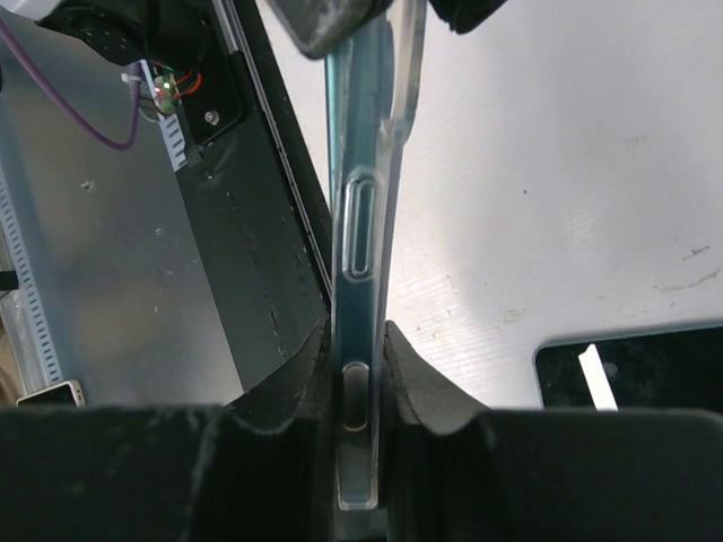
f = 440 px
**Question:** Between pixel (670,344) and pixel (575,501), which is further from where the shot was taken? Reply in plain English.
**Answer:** It would be pixel (670,344).

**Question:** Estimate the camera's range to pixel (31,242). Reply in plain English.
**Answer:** It's about 61.7 cm away.

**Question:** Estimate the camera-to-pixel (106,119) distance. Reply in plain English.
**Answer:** 51.4 cm from the camera.

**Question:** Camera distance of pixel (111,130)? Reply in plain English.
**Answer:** 51.2 cm from the camera.

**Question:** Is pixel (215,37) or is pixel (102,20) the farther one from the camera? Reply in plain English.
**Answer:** Pixel (215,37) is the farther one.

